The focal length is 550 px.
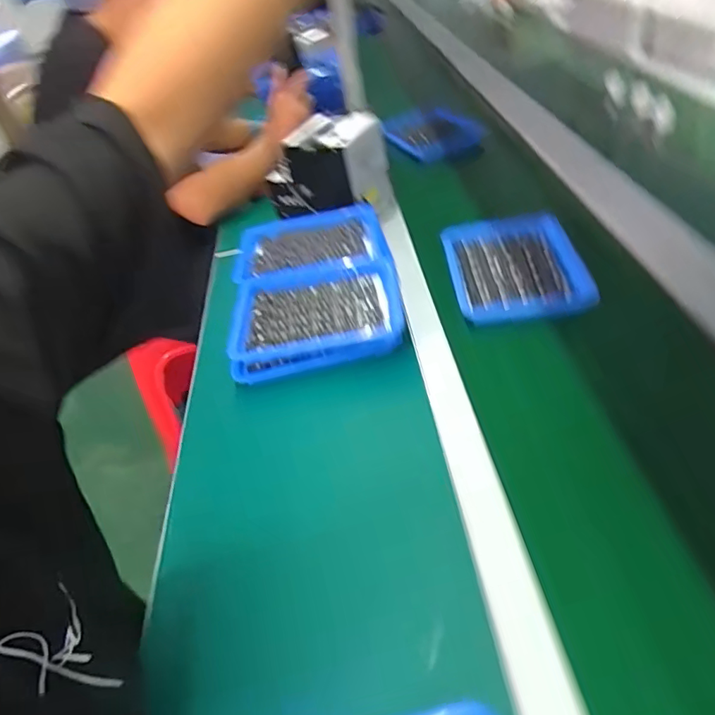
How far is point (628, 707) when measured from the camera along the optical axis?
503mm

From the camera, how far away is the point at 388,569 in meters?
0.572

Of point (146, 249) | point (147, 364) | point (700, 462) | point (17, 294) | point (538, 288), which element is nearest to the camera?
point (17, 294)

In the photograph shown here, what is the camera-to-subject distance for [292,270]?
0.762 meters

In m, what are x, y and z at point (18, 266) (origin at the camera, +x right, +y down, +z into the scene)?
(-0.153, -0.041, 0.246)

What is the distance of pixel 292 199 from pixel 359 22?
158.4 centimetres

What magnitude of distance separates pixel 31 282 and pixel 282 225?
0.670 metres

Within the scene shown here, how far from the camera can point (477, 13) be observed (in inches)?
76.43

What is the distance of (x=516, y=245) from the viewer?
2.608 ft

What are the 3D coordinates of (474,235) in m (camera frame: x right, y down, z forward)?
(0.180, -0.187, 0.840)

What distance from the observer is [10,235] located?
9.72 inches

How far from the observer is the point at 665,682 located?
0.499 metres

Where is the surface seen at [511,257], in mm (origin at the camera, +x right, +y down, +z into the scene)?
(221, -143, 785)

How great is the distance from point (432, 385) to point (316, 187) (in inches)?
18.50

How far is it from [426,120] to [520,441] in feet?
2.977

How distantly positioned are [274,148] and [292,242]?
0.602 feet

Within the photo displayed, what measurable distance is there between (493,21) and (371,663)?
2031mm

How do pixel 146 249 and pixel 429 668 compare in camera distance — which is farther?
pixel 146 249

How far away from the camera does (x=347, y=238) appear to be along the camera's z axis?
839 millimetres

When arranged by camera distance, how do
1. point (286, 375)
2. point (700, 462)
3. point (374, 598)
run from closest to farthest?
point (700, 462)
point (374, 598)
point (286, 375)

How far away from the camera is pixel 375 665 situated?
0.546m

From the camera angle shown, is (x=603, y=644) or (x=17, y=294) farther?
(x=603, y=644)
